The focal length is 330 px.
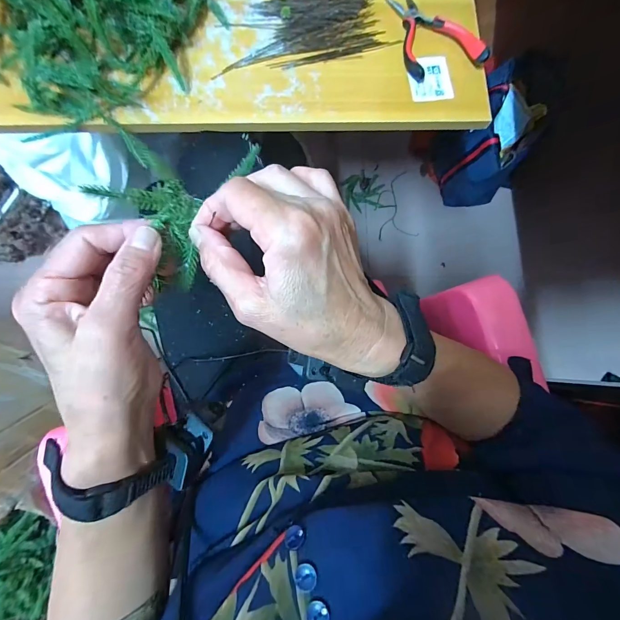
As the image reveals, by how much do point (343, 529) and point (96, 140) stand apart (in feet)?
2.149

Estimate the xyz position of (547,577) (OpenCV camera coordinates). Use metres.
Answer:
(0.108, 0.121, 0.155)

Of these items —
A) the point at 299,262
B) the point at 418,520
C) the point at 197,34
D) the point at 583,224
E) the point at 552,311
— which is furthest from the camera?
the point at 552,311

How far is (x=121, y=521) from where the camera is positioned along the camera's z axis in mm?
217

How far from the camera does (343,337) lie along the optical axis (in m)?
0.178

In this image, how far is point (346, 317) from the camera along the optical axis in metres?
0.175

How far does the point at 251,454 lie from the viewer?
280 millimetres

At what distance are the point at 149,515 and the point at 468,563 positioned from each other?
19.9 centimetres

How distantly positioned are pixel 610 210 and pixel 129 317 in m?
0.925

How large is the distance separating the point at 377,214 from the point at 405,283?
0.689ft

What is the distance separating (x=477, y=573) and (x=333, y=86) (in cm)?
44.4

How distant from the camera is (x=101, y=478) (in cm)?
18.7

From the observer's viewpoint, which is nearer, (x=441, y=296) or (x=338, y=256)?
(x=338, y=256)

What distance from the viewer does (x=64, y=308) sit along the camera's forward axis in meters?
0.167

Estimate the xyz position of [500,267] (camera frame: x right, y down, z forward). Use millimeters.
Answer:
(518, -119, 891)

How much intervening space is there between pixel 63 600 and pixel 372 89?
0.534m

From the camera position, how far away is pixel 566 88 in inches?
29.02

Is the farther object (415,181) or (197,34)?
(415,181)

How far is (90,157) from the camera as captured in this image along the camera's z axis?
553 mm

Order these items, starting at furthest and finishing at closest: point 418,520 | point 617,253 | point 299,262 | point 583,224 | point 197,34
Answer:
point 583,224
point 617,253
point 197,34
point 418,520
point 299,262

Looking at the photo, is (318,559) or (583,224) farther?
(583,224)

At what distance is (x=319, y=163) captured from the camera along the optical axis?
29.42 inches

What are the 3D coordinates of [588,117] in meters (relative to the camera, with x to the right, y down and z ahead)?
(0.613, -0.426, 0.709)
